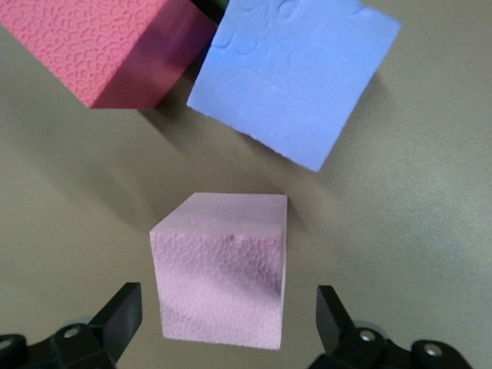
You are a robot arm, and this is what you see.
Q1. Looking from the bottom of the picture upward, is the red block at <100, 45> seen later than the pink block at <223, 270>?
[A] no [B] yes
A1. [B]

Q2. With a barrier placed midway between the pink block at <223, 270> and the red block at <100, 45>, which side of it in the image, left or right, would the arm reach to grab the pink block at <223, 270>?
[A] right [B] left
A2. [A]

Q3. If the photo were rotated 180 degrees, which side of the pink block at <223, 270> would the red block at <100, 45> be on, right or left?
[A] right [B] left
A3. [A]

Q4. If a scanner read this picture from top to bottom, which of the pink block at <223, 270> or the red block at <100, 45> would get scanned first?
[A] the pink block [B] the red block
A4. [B]

